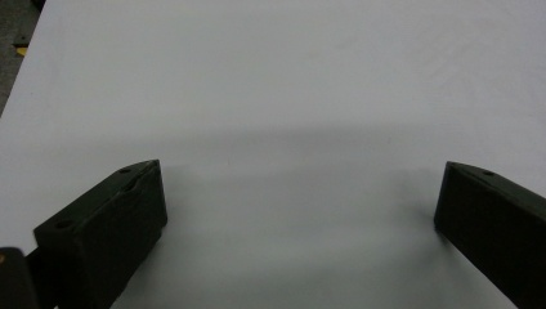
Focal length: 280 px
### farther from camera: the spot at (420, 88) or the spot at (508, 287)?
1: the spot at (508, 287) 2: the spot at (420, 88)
2

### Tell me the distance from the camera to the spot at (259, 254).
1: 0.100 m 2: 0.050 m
1

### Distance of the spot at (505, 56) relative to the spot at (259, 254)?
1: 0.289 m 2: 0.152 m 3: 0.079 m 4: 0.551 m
2

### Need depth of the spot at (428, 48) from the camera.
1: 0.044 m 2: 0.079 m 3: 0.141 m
3

